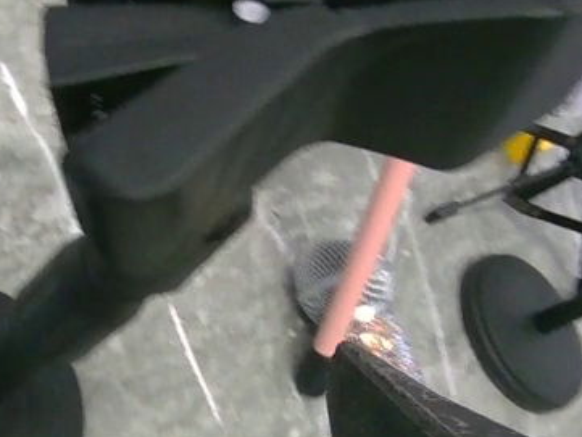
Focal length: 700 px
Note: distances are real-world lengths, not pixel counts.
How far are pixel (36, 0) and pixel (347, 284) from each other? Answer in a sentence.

Pixel (36, 0) and pixel (347, 284) are 22.7 centimeters apart.

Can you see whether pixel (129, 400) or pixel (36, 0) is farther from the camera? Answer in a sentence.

Seen from the camera, of pixel (129, 400) and pixel (36, 0) the further one is pixel (36, 0).

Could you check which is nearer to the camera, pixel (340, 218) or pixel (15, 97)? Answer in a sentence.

When pixel (340, 218) and pixel (15, 97) are compared by distance to the camera, the closer is pixel (15, 97).

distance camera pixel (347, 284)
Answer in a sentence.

The camera is separated from pixel (347, 284) by 34.0 centimeters.

